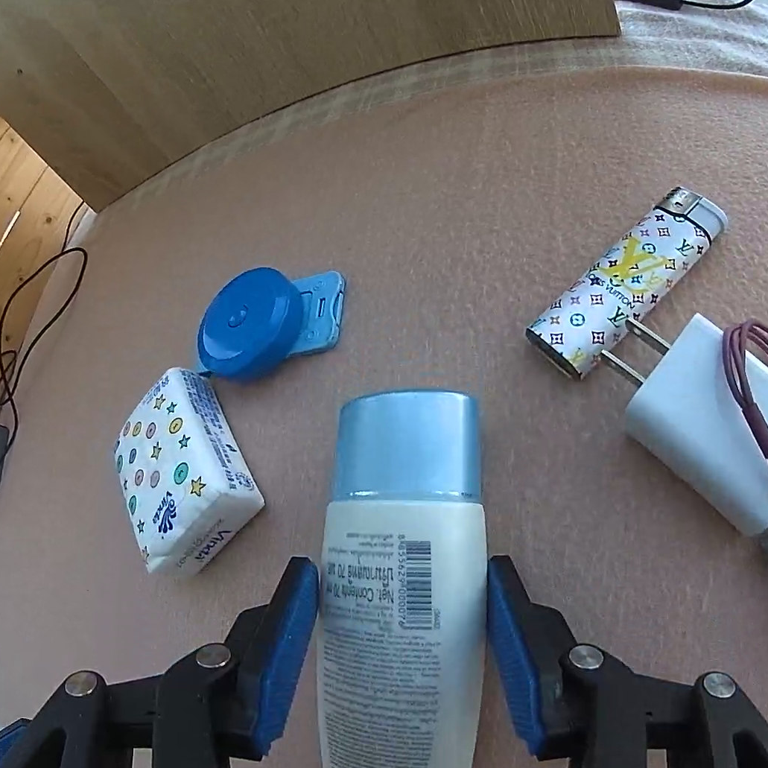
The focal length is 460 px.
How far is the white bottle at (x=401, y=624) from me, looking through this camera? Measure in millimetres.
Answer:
107 mm
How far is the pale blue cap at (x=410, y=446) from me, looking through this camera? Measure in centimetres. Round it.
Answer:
12 cm
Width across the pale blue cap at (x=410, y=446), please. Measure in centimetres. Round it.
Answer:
4 cm
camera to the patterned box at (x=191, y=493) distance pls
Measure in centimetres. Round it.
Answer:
15 cm
